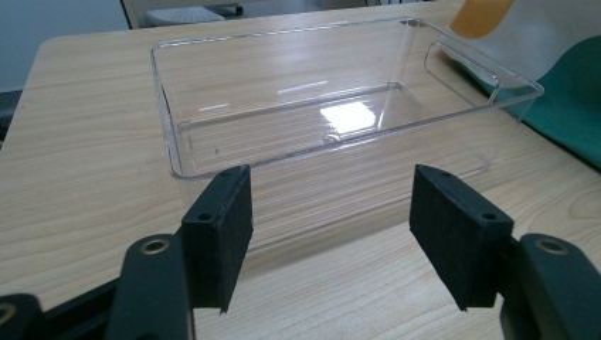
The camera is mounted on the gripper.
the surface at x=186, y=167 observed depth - 256mm
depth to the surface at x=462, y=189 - 85mm
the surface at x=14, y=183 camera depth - 237mm
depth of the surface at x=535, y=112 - 312mm
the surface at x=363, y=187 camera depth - 249mm
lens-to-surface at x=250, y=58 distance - 269mm
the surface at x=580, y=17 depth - 274mm
